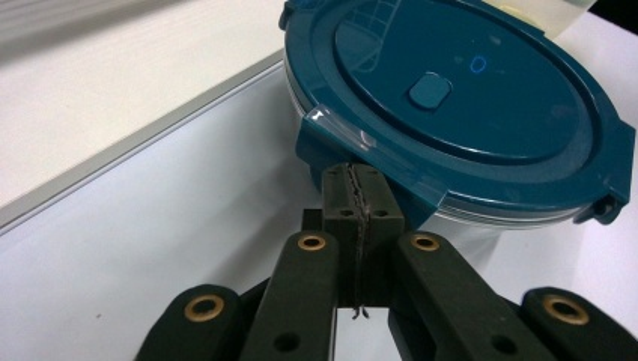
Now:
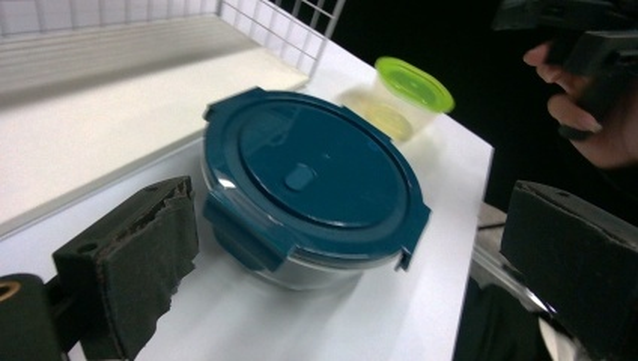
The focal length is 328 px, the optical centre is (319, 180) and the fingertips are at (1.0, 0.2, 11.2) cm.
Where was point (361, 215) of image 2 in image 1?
[531, 142]
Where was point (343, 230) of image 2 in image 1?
[509, 165]
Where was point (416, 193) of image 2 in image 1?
[604, 106]
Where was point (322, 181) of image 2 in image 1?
[463, 94]
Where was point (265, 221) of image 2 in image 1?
[394, 156]
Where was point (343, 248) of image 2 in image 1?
[516, 192]
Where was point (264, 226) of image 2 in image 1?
[393, 163]
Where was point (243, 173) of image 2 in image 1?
[346, 88]
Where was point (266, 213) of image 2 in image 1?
[392, 145]
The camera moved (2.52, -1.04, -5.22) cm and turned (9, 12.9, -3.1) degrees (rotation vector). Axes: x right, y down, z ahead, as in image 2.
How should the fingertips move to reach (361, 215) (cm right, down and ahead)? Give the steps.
Same point in image 1: (531, 142)
Lens distortion: small
Corrected for the turn = (531, 142) rotated by (-9, -12.9, 3.1) degrees = (438, 204)
Parallax in x = 438 − 361 = 77 px
Pixels from centre = 438 − 319 = 119 px
Depth = (focal length × move right − pixels from centre × move ahead) / parallax = (328 × 2.52 − 119 × (-5.22)) / 77 = (826.56 − (-621.18)) / 77 = 1447.74 / 77 = 18.8 cm
Right of the camera = (x − centre x) × depth / focal length = (361 − 319) × 18.8 / 328 = 2.4 cm
Down from the camera = (y − centre y) × depth / focal length = (215 − 180) × 18.8 / 328 = 2.0 cm
From the fingertips = (right, down, depth) − fingertips = (2.4, 2.0, 18.8) − (1.0, 0.2, 11.2) = (1.4, 1.8, 7.6) cm
Between the fingers? no
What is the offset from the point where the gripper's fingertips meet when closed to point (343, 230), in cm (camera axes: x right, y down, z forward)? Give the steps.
Same point in image 1: (509, 165)
Lens distortion: small
Corrected for the turn = (509, 165) rotated by (-9, -12.9, 3.1) degrees = (420, 223)
Parallax in x = 420 − 343 = 77 px
Pixels from centre = 420 − 319 = 101 px
Depth = (focal length × move right − pixels from centre × move ahead) / parallax = (328 × 2.52 − 101 × (-5.22)) / 77 = (826.56 − (-527.22)) / 77 = 1353.78 / 77 = 17.6 cm
Right of the camera = (x − centre x) × depth / focal length = (343 − 319) × 17.6 / 328 = 1.3 cm
Down from the camera = (y − centre y) × depth / focal length = (230 − 180) × 17.6 / 328 = 2.7 cm
From the fingertips = (right, down, depth) − fingertips = (1.3, 2.7, 17.6) − (1.0, 0.2, 11.2) = (0.3, 2.5, 6.4) cm
Between the fingers? no
